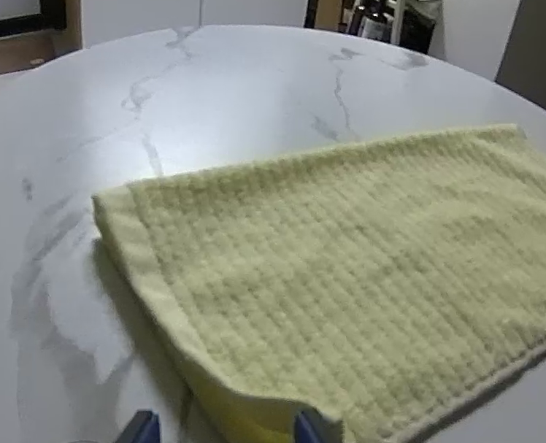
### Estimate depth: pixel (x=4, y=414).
171 mm

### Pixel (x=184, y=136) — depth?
338 mm

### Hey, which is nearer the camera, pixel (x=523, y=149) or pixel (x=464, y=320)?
pixel (x=464, y=320)

